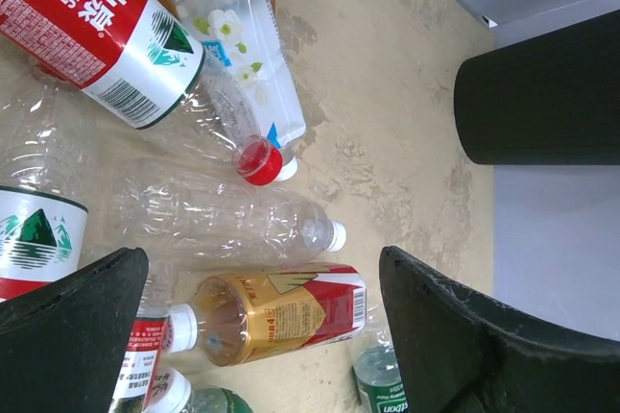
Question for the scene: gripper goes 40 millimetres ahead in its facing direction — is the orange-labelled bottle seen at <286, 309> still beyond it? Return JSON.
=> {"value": true}
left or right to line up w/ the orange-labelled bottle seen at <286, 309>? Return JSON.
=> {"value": "right"}
